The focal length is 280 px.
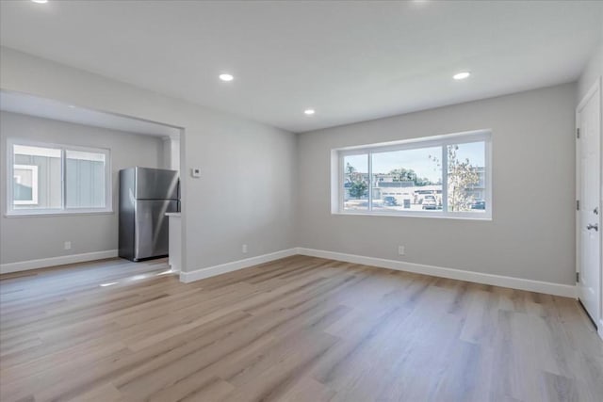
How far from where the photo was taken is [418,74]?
3047 millimetres

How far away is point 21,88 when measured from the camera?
2.56 m

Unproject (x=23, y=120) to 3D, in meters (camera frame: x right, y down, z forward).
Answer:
(-4.57, -1.31, 4.66)

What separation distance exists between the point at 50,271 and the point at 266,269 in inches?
134

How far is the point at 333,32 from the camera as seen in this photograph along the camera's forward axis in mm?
2281

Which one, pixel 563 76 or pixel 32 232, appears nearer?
pixel 563 76

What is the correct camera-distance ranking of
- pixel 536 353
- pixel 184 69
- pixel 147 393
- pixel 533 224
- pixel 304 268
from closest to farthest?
pixel 147 393 < pixel 536 353 < pixel 184 69 < pixel 533 224 < pixel 304 268

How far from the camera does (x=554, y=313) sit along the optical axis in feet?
9.27

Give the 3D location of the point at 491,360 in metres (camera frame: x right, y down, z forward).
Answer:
(1.36, 1.14, 2.03)

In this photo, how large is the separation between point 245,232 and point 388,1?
3733mm

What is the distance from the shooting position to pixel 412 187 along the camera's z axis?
4.62 m

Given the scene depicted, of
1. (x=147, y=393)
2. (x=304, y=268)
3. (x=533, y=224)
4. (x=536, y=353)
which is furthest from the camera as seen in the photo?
(x=304, y=268)

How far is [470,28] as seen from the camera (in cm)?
223

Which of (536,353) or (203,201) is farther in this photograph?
(203,201)

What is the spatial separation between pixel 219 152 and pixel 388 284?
3.10m

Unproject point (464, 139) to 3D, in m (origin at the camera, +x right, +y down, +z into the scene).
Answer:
(2.37, -0.89, 4.12)

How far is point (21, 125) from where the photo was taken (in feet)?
15.2

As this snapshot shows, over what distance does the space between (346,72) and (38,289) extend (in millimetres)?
4595

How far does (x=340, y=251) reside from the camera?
5.23 meters

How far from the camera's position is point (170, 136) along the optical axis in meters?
6.07

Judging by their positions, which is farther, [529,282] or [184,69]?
[529,282]

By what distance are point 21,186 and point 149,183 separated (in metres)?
1.90

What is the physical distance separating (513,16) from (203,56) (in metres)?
2.53
